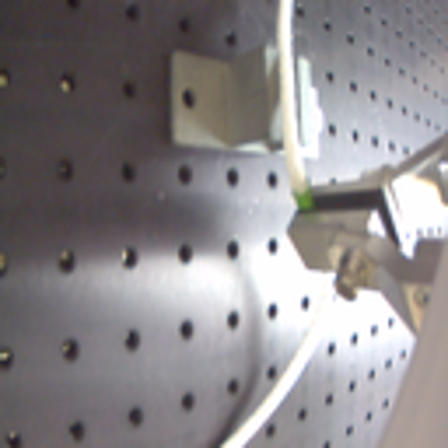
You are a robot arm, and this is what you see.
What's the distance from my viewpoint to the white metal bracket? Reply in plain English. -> 155 mm, roughly.
